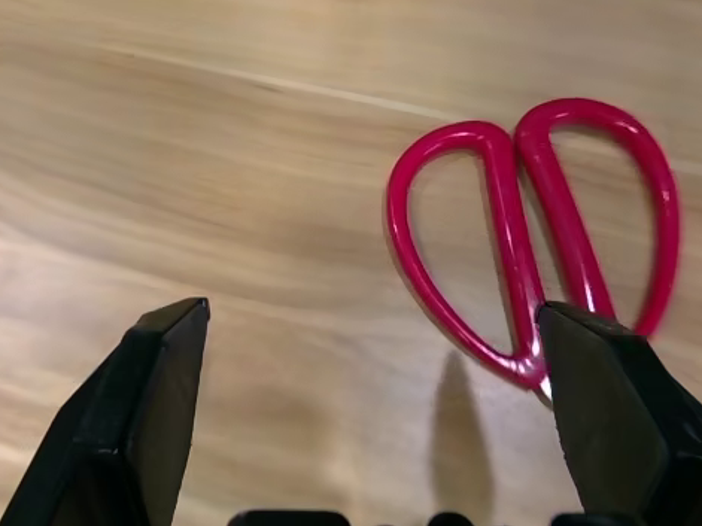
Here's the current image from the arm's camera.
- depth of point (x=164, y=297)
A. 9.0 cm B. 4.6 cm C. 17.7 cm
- C
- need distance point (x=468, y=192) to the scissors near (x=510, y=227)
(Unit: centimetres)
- 1.9 cm
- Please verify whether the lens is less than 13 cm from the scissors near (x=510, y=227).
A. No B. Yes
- A
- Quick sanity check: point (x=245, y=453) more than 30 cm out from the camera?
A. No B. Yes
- A
